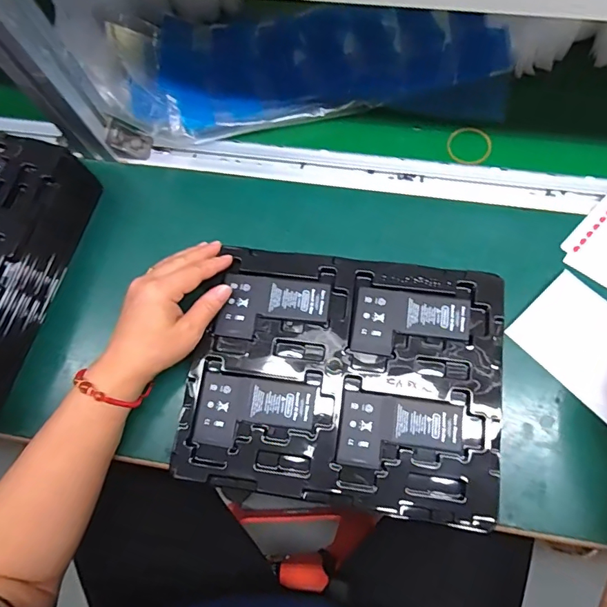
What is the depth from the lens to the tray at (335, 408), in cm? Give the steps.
Edge pixels: (189, 366), (502, 412)
Real size across the line of sight ≈ 28.4 cm
Size in the image = √((502 - 189)² + (412 - 366)²) = 316 px
Focal length ≈ 450 px
Distance from the camera = focal length × real size / size in the image = 450 × 28.4 / 316 = 40.4 cm
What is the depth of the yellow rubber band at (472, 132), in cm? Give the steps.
Edge pixels: (445, 146), (492, 146)
Real size across the line of sight ≈ 4.9 cm
Size in the image = 492 - 445 = 47 px
Distance from the camera = focal length × real size / size in the image = 450 × 4.9 / 47 = 46.9 cm
